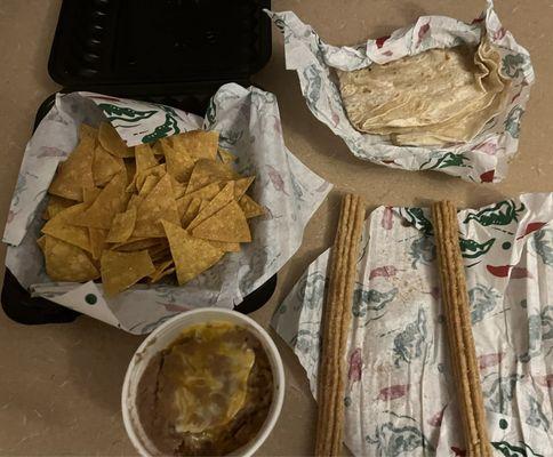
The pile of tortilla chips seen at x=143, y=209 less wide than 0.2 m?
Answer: yes
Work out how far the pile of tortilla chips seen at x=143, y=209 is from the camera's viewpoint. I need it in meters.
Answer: 0.612 m
